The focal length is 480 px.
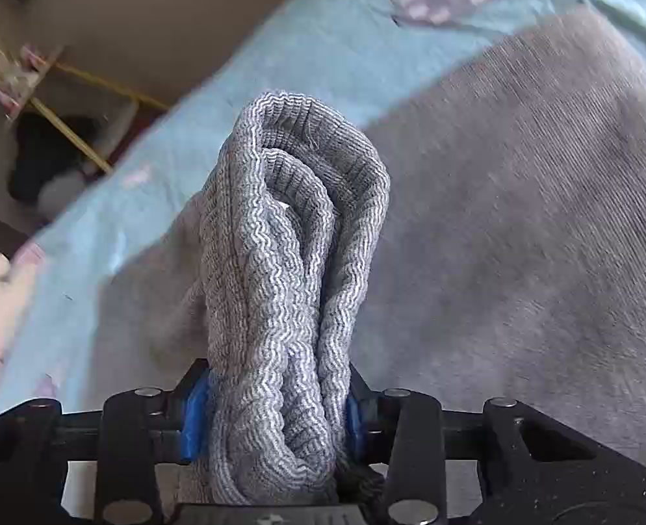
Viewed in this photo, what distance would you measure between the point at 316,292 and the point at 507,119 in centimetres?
13.0

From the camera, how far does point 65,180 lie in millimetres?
1926

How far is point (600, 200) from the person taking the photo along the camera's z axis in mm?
159

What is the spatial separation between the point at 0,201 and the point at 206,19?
1.717 meters

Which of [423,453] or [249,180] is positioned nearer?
[423,453]

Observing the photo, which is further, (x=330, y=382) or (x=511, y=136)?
(x=511, y=136)

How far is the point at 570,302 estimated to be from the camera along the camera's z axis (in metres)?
0.155

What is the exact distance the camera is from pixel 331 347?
11.4 centimetres

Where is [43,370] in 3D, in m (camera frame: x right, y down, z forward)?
(-0.355, 0.141, 0.541)

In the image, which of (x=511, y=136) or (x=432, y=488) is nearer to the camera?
(x=432, y=488)

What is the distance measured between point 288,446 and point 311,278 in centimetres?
4.1

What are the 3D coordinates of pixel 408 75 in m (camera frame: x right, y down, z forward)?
(0.063, -0.132, 0.323)

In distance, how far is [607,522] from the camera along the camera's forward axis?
0.051 metres

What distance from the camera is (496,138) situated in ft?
0.632

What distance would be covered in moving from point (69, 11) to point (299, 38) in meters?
1.713

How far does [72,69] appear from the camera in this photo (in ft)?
5.596

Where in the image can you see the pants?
[290,272]

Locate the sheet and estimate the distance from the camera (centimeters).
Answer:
[329, 12], 44.1 centimeters

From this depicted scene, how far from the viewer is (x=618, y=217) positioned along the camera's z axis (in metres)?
0.152
